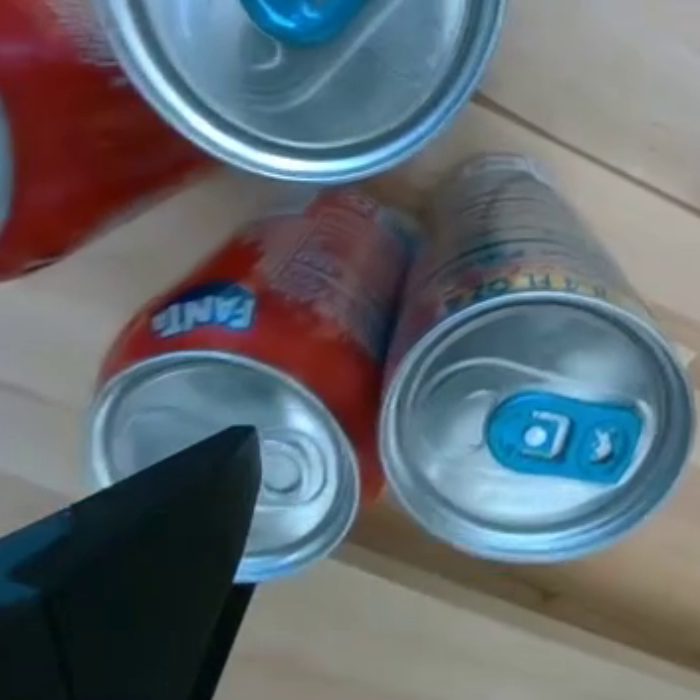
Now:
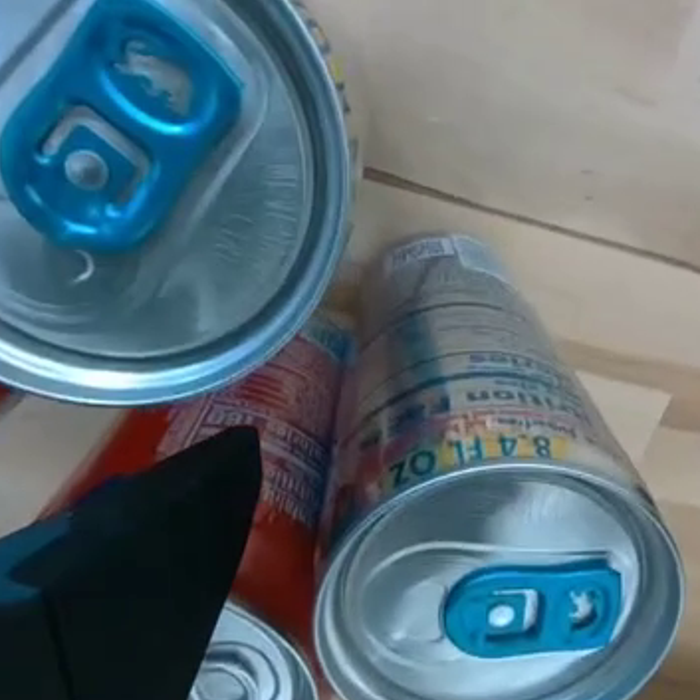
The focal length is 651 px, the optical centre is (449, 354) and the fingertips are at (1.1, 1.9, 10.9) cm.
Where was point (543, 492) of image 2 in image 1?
[590, 332]
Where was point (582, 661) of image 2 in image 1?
[592, 500]
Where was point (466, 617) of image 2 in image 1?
[506, 431]
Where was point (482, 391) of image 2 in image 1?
[553, 251]
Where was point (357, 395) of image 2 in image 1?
[430, 261]
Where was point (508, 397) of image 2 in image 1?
[574, 258]
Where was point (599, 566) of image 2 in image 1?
[626, 408]
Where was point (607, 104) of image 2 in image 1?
[692, 61]
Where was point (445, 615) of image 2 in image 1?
[489, 425]
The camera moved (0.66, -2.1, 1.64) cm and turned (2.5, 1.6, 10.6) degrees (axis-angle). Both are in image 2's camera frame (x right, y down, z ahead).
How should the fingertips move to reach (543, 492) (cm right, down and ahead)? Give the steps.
Same point in image 1: (590, 332)
Lens distortion: small
Without the rotation = (590, 332) rotated by (-2.5, -1.6, -10.6) degrees = (567, 337)
Parallax in y = 337 − 492 = -155 px
Pixels from centre = 337 − 354 = -17 px
Depth = (focal length × move down − pixels from centre × move ahead) ÷ parallax = (651 × (-2.1) − (-17) × 1.64) ÷ (-155) = (-1367.1 − (-27.88)) ÷ (-155) = -1339.22 ÷ (-155) = 8.6 cm
Right of the camera = (x − centre x) × depth ÷ focal length = (543 − 449) × 8.6 ÷ 651 = 1.2 cm
Down from the camera = (y − centre y) × depth ÷ focal length = (492 − 354) × 8.6 ÷ 651 = 1.8 cm
Offset = (right, down, depth) − fingertips = (1.2, 1.8, 8.6) − (1.1, 1.9, 10.9) = (0.1, -0.1, -2.3) cm
Between the fingers? yes
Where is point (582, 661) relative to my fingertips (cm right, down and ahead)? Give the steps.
Same point in image 1: (592, 500)
Lens distortion: small
Without the rotation = (592, 500) rotated by (-2.5, -1.6, -10.6) degrees = (602, 502)
Parallax in y = 502 − 661 = -159 px
Pixels from centre = 502 − 354 = 148 px
Depth = (focal length × move down − pixels from centre × move ahead) ÷ parallax = (651 × (-2.1) − 148 × 1.64) ÷ (-159) = (-1367.1 − 242.72) ÷ (-159) = -1609.82 ÷ (-159) = 10.1 cm
Right of the camera = (x − centre x) × depth ÷ focal length = (582 − 449) × 10.1 ÷ 651 = 2.1 cm
Down from the camera = (y − centre y) × depth ÷ focal length = (661 − 354) × 10.1 ÷ 651 = 4.8 cm
Offset = (right, down, depth) − fingertips = (2.1, 4.8, 10.1) − (1.1, 1.9, 10.9) = (1.0, 2.9, -0.8) cm
Between the fingers? no
